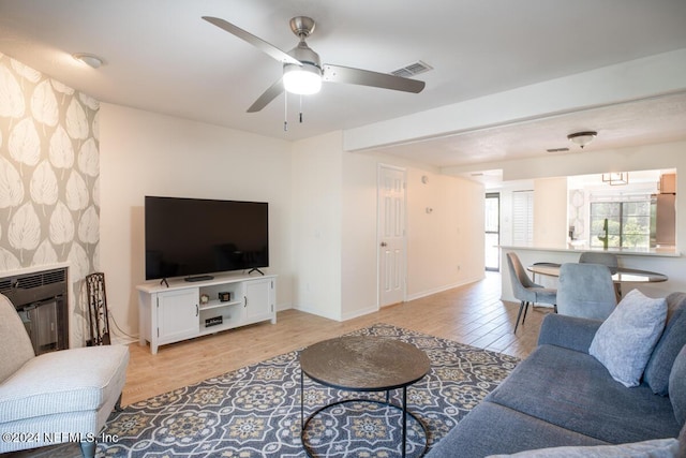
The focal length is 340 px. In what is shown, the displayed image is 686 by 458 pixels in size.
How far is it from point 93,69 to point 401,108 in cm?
279

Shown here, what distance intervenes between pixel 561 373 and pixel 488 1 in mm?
2082

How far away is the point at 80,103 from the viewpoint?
326cm

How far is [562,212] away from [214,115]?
5.84m

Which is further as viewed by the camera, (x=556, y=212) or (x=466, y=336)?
(x=556, y=212)

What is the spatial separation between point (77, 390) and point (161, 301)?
1747 millimetres

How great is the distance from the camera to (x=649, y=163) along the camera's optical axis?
4.62 m

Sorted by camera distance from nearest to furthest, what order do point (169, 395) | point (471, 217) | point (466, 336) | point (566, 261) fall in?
point (169, 395) < point (466, 336) < point (566, 261) < point (471, 217)

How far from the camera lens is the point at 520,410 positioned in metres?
1.54

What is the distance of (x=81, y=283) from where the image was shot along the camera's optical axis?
3.32 metres

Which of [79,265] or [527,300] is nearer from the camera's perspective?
[79,265]

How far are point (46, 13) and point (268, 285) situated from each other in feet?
10.5

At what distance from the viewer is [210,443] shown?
2.00m

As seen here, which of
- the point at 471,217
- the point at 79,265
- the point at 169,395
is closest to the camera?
the point at 169,395

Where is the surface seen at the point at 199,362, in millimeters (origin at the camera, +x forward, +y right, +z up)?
(3221, -1349, -1253)

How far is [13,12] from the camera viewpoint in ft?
6.53

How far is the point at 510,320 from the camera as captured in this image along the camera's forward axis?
461cm

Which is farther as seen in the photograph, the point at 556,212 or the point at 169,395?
the point at 556,212

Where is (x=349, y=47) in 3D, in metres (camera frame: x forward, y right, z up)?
(2.40, 0.05, 1.27)

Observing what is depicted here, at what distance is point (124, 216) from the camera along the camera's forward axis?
367 cm

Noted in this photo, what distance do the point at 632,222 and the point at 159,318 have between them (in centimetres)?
879

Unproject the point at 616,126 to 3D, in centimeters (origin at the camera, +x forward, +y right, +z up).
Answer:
(371, 298, 112)

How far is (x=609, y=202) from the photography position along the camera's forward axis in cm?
743
